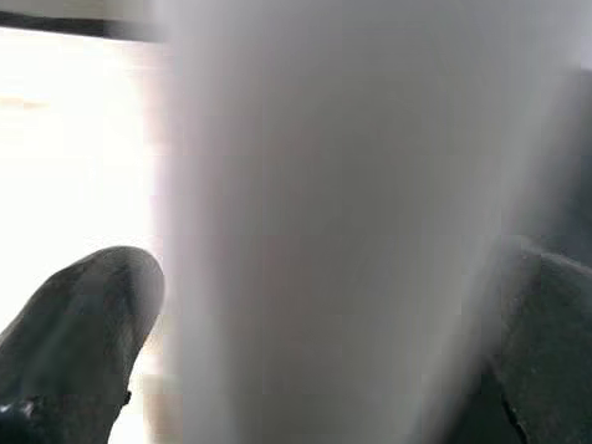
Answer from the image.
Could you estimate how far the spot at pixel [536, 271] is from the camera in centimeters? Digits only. 8.0
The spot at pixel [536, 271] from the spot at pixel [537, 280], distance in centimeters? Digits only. 0.5
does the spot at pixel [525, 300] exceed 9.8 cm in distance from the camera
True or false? False.
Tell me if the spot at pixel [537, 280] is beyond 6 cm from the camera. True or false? True.
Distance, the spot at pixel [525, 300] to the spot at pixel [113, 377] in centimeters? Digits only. 6.3
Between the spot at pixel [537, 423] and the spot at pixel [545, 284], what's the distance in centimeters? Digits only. 2.2
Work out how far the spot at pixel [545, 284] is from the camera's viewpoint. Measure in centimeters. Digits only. 8.0
